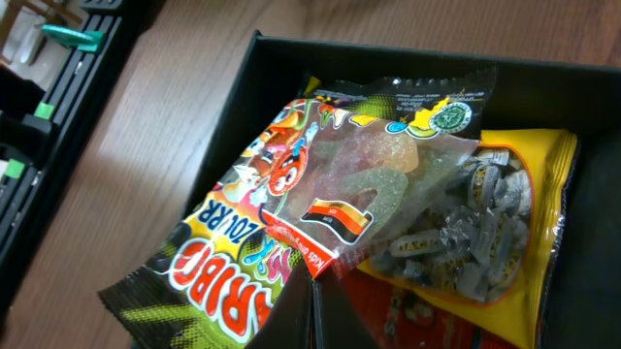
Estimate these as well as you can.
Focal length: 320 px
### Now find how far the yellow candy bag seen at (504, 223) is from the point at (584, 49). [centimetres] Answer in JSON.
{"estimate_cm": 13.1}

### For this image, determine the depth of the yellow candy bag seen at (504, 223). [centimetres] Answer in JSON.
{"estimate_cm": 15.4}

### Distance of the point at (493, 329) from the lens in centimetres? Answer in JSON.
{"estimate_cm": 15.3}

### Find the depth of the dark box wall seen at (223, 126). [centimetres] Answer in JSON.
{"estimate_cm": 16.7}

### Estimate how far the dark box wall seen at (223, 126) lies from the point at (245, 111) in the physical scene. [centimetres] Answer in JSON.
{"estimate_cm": 1.8}

